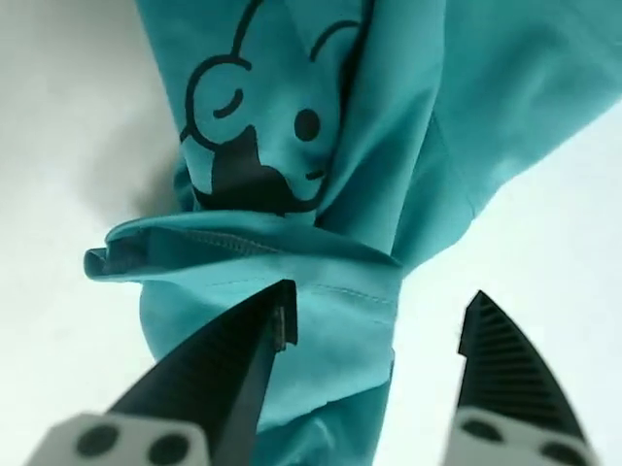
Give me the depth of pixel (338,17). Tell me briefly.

133 mm or so.

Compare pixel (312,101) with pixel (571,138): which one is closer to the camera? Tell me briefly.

Pixel (312,101) is nearer.

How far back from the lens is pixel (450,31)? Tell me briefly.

The depth is 150 mm.

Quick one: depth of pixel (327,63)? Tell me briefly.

Around 139 mm.

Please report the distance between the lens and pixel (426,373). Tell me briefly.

I'd estimate 218 mm.

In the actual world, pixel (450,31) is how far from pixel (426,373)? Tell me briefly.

About 154 mm, straight-line.

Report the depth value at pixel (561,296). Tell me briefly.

It's about 206 mm away.

